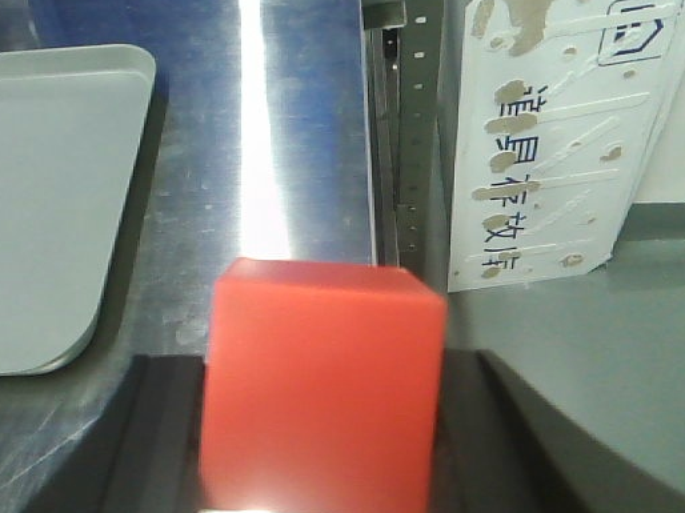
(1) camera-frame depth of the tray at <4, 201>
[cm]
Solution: 37.3
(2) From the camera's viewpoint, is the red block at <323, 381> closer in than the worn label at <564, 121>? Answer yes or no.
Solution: yes
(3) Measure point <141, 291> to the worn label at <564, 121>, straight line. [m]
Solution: 0.752
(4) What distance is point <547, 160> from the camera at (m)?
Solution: 0.988
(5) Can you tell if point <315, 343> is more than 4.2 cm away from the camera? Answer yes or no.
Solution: yes
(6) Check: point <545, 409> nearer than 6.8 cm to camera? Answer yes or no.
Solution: no
